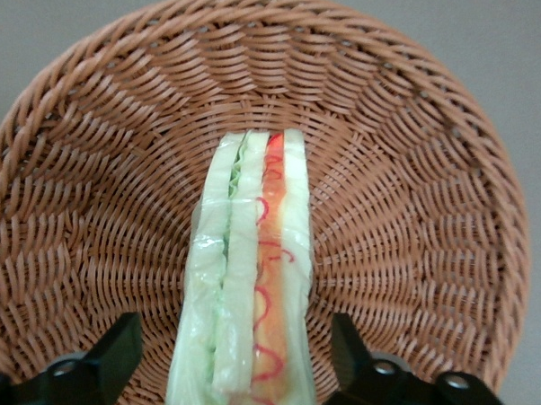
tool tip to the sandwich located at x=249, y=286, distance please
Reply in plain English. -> The gap from the gripper tips to the sandwich located at x=249, y=286 is around 1.6 in.
